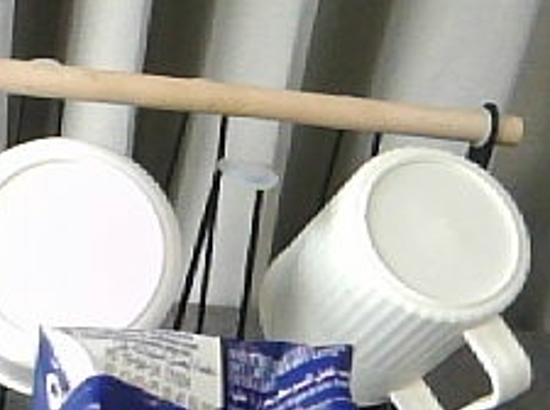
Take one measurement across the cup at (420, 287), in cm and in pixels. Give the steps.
True size ≈ 9.8 cm
Edge pixels: (320, 211), (528, 369)
Size in pixels = √((528 - 320)² + (369 - 211)²) = 261 px
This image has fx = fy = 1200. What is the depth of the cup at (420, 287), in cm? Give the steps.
Depth = focal length × true size / size in pixels = 1200 × 9.8 / 261 = 45.1 cm
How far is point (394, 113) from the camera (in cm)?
50.7
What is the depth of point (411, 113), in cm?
50.7
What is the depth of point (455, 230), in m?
0.46
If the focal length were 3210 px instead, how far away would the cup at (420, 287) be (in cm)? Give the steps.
Depth = focal length × true size / size in pixels = 3210 × 9.8 / 261 = 120.5 cm
